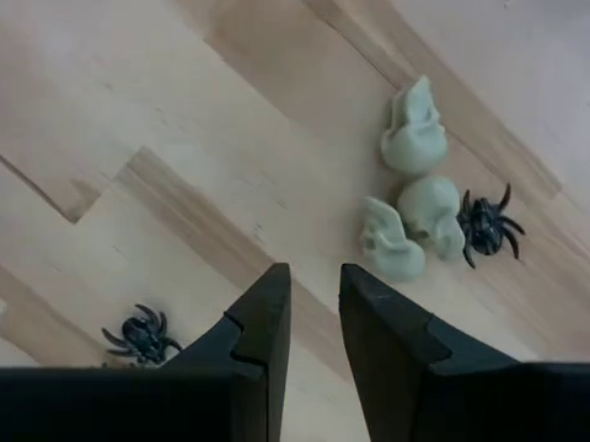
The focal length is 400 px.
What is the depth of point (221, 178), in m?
0.156
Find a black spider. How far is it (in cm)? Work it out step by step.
Location: (144, 344)
Endpoints: (117, 355), (166, 322)
Size in the image = √((166 - 117)² + (355 - 322)²) = 59 px
Actual size ≈ 2.5 cm
Distance from the camera = focal length · actual size / size in the image = 400 · 2.5 / 59 = 16.9 cm
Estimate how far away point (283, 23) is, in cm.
14.9
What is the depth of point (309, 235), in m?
0.159
